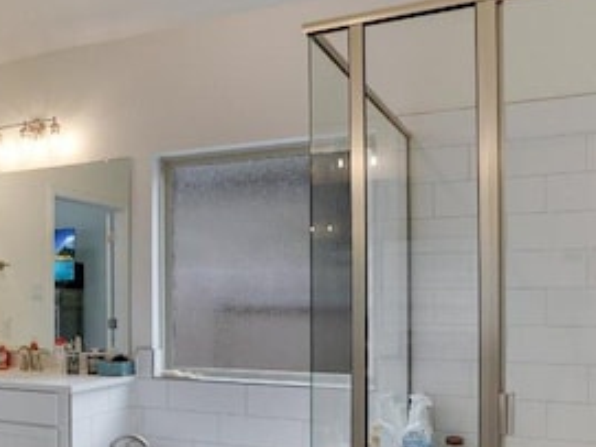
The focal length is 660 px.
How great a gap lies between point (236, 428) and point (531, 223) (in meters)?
1.54

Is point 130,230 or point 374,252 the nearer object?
point 374,252

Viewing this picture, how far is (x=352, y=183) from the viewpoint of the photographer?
1.79 m

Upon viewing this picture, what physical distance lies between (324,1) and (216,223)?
109cm

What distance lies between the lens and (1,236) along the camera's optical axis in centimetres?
364

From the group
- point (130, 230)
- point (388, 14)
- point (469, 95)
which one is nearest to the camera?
point (388, 14)

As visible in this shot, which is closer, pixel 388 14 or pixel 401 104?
pixel 388 14

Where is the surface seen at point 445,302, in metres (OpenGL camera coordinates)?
(0.47, -0.27, -2.22)

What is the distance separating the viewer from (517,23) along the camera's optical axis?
1.98m

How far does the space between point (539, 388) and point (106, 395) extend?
1871 millimetres

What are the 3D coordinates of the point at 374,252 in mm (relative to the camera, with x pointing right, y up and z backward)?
(202, -86, -1864)

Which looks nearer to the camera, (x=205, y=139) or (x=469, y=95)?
(x=469, y=95)

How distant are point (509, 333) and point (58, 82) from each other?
267 cm

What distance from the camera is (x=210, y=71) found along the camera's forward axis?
3207 millimetres

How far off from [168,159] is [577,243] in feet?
6.16

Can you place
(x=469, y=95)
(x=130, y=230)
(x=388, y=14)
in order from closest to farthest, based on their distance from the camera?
1. (x=388, y=14)
2. (x=469, y=95)
3. (x=130, y=230)

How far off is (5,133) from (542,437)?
310cm

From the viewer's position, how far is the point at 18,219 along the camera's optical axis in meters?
3.60

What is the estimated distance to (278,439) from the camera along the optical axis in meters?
2.88

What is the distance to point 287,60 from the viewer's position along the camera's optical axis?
3074 millimetres

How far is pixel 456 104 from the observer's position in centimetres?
235

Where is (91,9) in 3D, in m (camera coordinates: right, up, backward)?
(-1.05, 1.05, -3.34)

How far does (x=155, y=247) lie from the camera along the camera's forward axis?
324 centimetres
